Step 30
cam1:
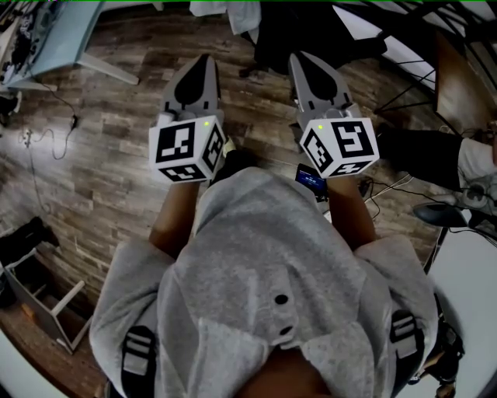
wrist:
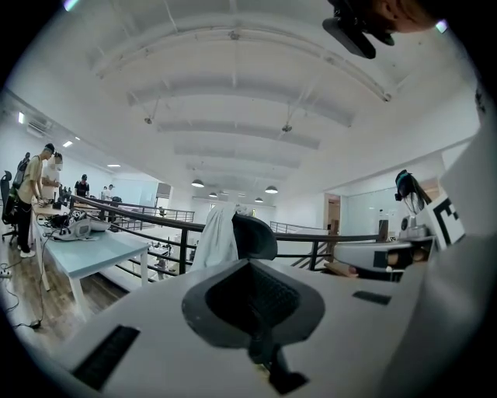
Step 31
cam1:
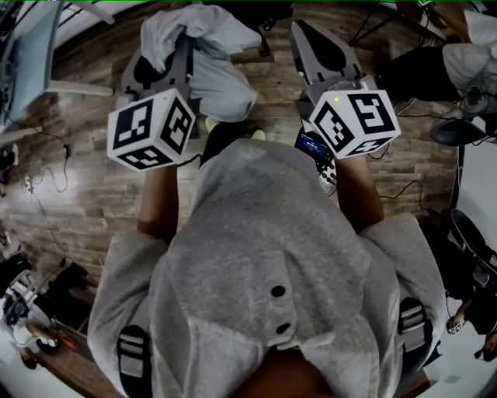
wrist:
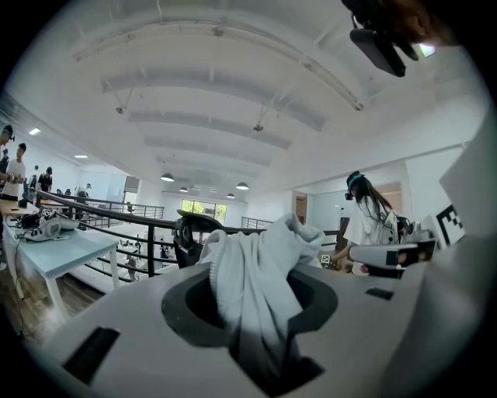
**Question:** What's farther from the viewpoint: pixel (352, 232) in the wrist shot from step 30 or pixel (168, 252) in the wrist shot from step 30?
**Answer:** Pixel (168, 252) in the wrist shot from step 30.

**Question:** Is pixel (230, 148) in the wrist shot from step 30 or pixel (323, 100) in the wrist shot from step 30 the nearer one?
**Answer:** Pixel (323, 100) in the wrist shot from step 30.

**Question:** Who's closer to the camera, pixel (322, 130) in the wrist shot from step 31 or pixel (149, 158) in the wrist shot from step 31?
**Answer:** Pixel (322, 130) in the wrist shot from step 31.

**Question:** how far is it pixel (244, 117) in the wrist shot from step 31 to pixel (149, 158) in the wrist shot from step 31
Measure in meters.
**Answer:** Roughly 5.58 m.

